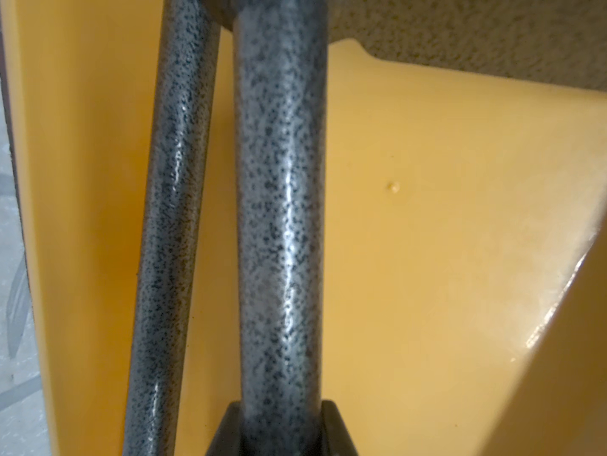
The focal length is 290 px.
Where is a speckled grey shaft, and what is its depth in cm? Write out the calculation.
Pixel: (190, 34)
Edges: (141, 253), (194, 258)
Size in the image = √((194 - 141)² + (258 - 253)²) = 53 px
Actual size ≈ 2.0 cm
Distance = focal length · actual size / size in the image = 290 · 2.0 / 53 = 10.9 cm
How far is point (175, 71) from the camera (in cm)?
10.3
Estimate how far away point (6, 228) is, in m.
0.260
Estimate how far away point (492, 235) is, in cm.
11.2
